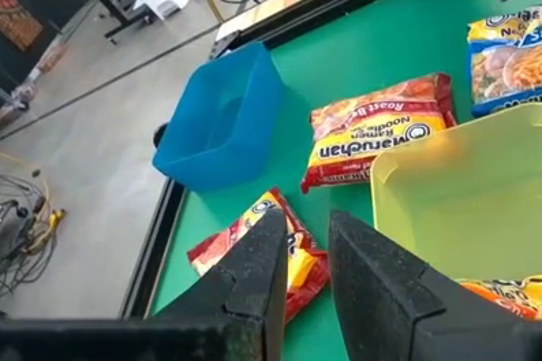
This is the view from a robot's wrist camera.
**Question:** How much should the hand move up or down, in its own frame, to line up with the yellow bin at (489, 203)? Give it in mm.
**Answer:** down by 94 millimeters

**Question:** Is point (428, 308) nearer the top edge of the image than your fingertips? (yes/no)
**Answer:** no

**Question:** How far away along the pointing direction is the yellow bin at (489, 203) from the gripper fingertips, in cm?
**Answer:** 20 centimeters

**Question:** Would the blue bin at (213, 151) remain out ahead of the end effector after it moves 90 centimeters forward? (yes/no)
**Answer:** no

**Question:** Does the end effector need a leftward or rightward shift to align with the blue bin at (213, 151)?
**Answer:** left

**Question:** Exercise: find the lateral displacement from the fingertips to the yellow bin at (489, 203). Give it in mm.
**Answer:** right by 155 millimeters

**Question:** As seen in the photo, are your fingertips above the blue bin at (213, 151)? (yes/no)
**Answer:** no

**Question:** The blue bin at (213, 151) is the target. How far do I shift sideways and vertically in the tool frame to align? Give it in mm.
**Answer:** left by 69 millimeters / down by 107 millimeters

